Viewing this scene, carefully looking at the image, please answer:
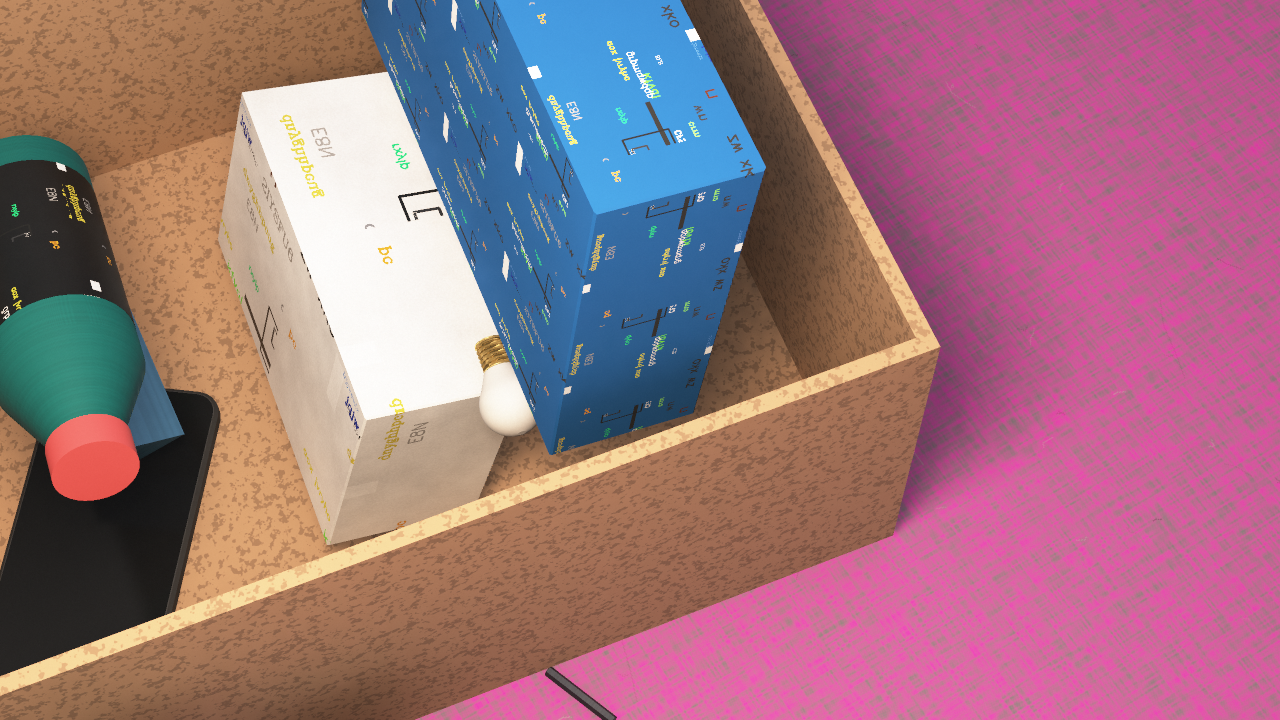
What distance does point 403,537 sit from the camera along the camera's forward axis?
0.68 meters

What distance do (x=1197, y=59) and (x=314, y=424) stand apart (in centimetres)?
44.6

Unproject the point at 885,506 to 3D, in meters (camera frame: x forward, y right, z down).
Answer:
(0.828, 0.098, 0.058)

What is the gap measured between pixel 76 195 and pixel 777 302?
0.29 meters

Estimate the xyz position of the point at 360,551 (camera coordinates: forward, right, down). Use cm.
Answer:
(67.9, -9.1, 6.2)

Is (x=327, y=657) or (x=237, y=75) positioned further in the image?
(x=237, y=75)

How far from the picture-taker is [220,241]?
0.90 m

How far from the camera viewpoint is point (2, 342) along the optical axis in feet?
2.40

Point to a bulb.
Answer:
(501, 391)

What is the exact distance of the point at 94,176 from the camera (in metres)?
0.94

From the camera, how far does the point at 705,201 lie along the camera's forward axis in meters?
0.64

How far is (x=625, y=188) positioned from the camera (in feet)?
2.06

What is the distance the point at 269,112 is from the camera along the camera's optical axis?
823 mm

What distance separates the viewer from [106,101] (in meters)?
0.90

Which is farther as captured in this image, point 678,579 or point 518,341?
point 678,579

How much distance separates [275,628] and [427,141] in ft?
0.67

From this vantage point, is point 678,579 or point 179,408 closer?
point 678,579

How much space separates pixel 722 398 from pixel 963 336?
0.11 meters
